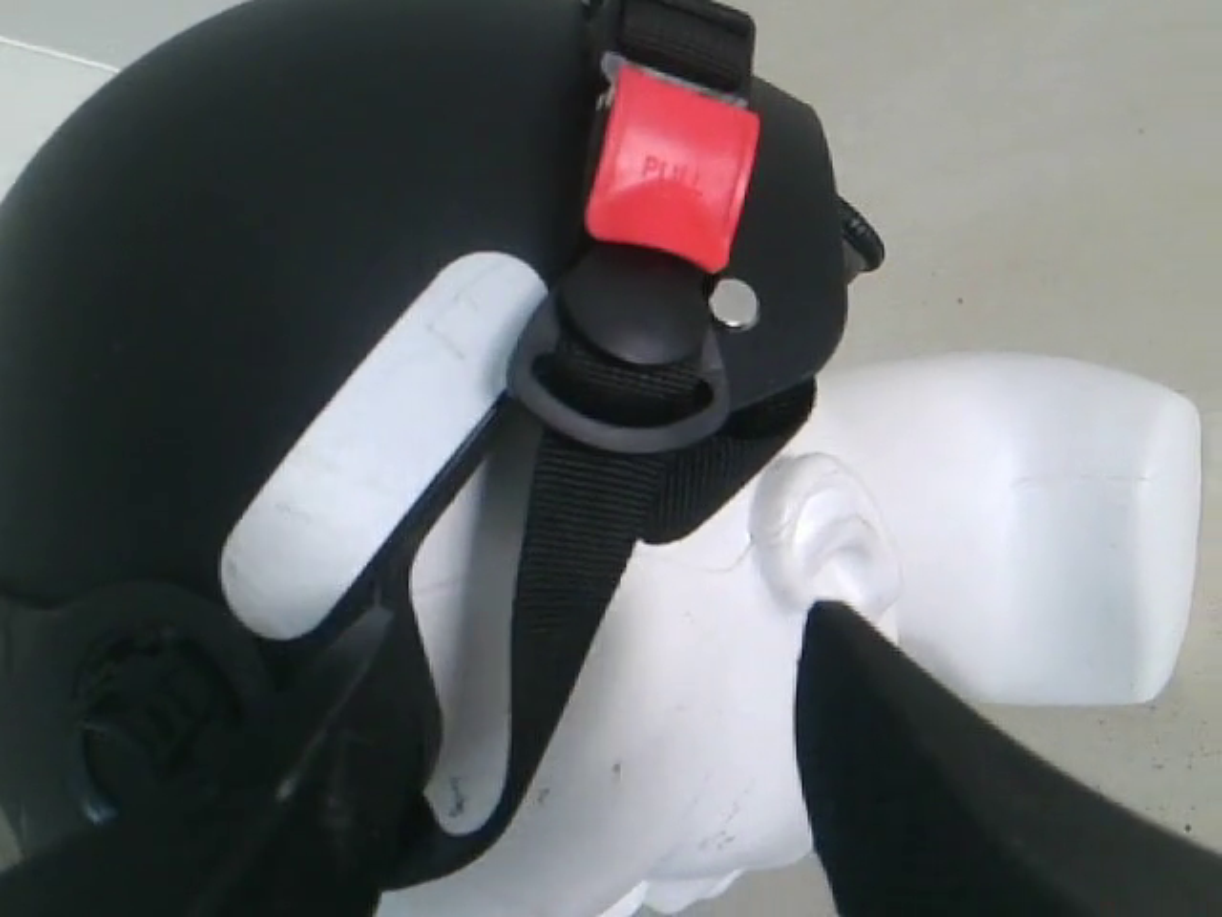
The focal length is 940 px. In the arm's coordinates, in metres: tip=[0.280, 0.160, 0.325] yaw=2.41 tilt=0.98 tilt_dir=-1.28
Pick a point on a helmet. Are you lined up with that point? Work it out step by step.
Helmet: at (287, 211)
Going straight down, the gripper lands: right of the picture
Error right in the picture ~ -0.053 m
Error up in the picture ~ 0.068 m
Picture right, in the arm's axes = (cos(yaw), sin(yaw)) = (cos(2.41), sin(2.41)) = (-0.744, 0.668)
Picture up, in the arm's axes = (-sin(yaw), cos(yaw)) = (-0.668, -0.744)
Move = error right * picture right + error up * picture up = -0.053 * (-0.744, 0.668) + 0.068 * (-0.668, -0.744) = (-0.006, -0.086) m
Goal = tip + move = (0.280, 0.160) + (-0.006, -0.086) = (0.274, 0.074) m
Length of the move = sqrt((-0.006)**2 + (-0.086)**2) = 0.086 m
Lined up (within 0.02 m)? 0.086 >= 0.02, so no
